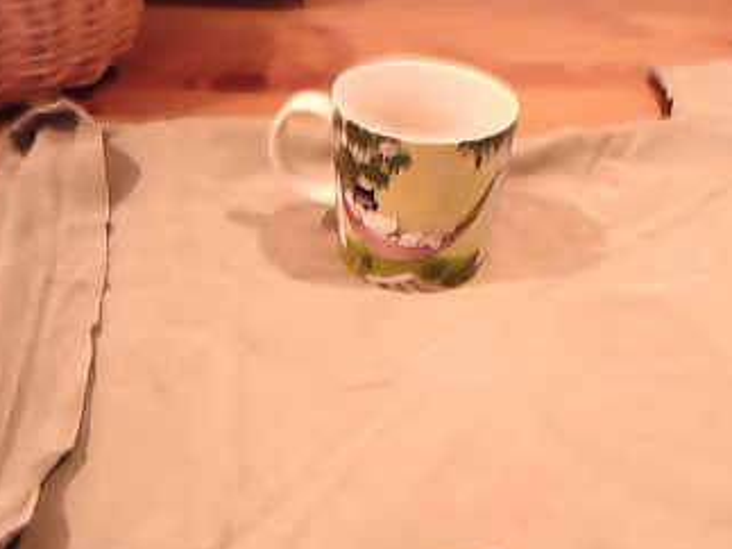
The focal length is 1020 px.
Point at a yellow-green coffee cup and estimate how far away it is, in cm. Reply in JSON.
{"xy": [431, 209], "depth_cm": 43.9}
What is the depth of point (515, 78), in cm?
67.6
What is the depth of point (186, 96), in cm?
60.6
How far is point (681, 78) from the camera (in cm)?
68.5
